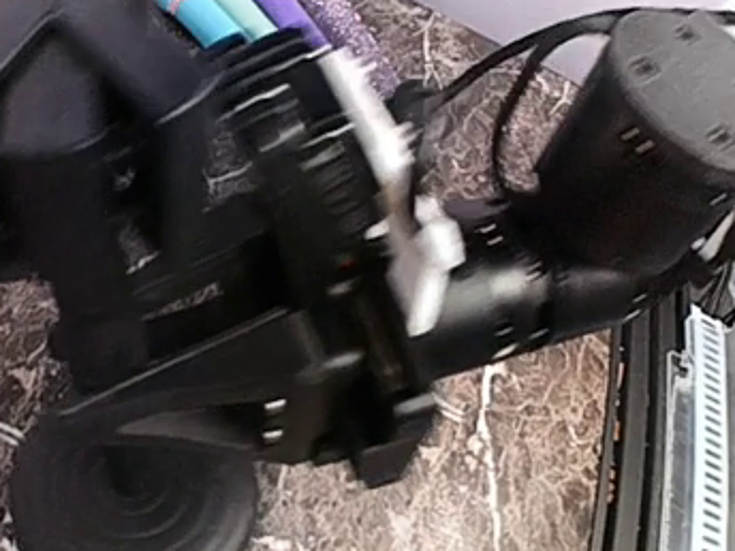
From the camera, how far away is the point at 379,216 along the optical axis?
6.63 inches

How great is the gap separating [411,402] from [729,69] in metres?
0.130

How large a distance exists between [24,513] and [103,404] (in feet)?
0.362

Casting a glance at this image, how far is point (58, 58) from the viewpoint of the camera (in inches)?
4.31

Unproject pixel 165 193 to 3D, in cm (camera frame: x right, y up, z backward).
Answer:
(-3.2, 1.3, -11.3)

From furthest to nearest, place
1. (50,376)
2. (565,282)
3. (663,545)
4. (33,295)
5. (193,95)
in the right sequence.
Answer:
(663,545), (33,295), (50,376), (565,282), (193,95)

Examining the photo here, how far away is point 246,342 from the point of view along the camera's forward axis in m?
0.192

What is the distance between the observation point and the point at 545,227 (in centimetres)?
22.4

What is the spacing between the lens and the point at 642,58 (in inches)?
7.09

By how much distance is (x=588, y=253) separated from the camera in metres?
0.212

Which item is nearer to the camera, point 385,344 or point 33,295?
point 385,344

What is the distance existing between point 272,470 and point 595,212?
10.26 inches

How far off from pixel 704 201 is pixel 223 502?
0.220 m

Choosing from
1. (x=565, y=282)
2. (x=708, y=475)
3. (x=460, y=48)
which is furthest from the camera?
(x=460, y=48)

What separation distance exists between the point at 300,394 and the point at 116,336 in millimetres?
52

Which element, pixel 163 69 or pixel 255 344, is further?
pixel 255 344

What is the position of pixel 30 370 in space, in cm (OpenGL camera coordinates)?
(-18.7, -5.2, -37.6)

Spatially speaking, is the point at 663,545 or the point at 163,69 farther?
the point at 663,545

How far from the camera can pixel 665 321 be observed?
1.971 ft

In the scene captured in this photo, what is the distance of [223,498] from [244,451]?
0.280 ft

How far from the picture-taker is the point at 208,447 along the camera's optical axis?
0.221 metres

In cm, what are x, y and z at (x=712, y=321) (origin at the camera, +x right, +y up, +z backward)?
(32.0, -4.0, -62.9)

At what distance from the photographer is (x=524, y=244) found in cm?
22.6
